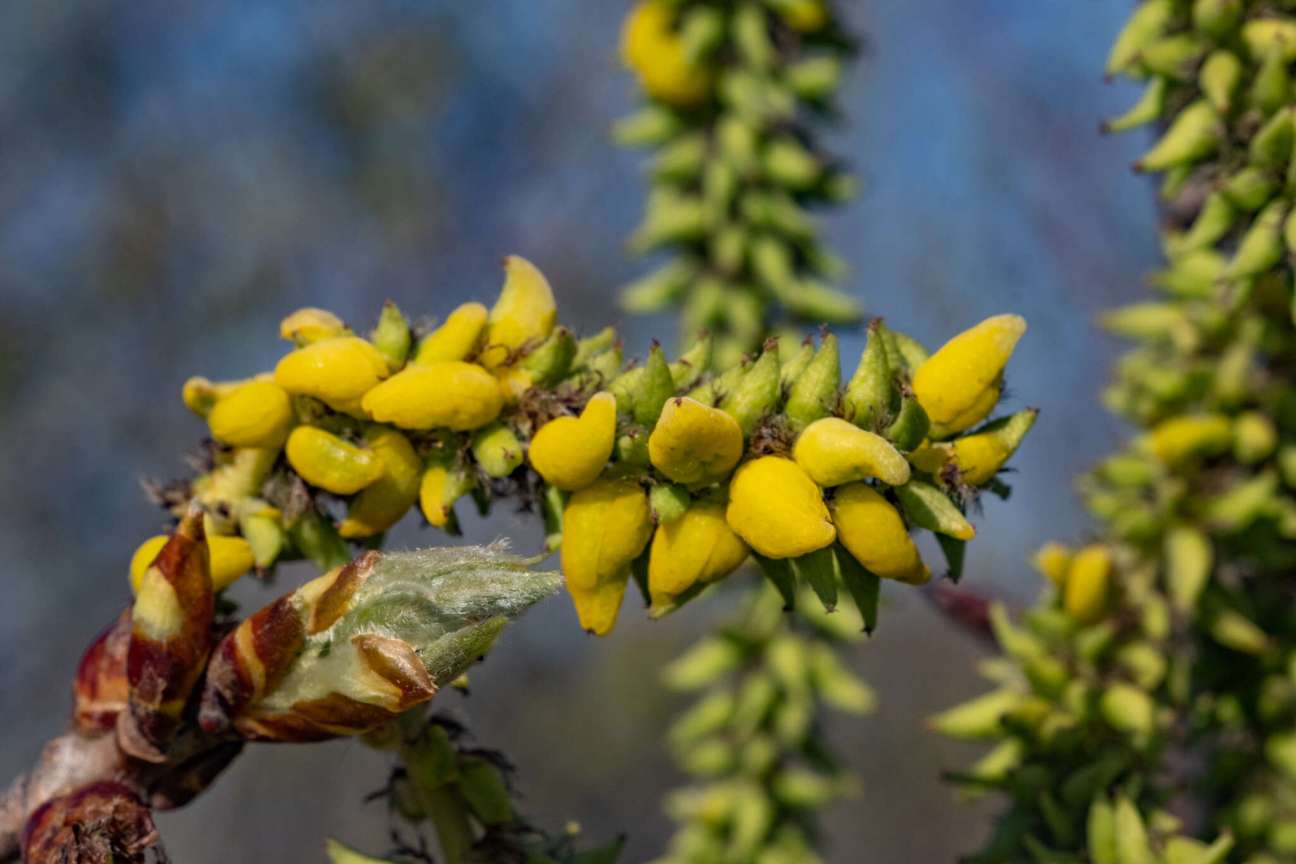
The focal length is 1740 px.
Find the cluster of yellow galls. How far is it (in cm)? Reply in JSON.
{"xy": [591, 451], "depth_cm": 7.1}
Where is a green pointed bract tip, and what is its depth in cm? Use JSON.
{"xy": [440, 604], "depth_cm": 6.6}
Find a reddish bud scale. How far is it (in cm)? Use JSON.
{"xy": [170, 633], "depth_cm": 7.1}
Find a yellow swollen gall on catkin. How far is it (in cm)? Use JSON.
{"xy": [603, 547], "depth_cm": 7.2}
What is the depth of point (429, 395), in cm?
7.3
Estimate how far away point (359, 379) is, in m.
0.074
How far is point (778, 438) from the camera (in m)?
0.072
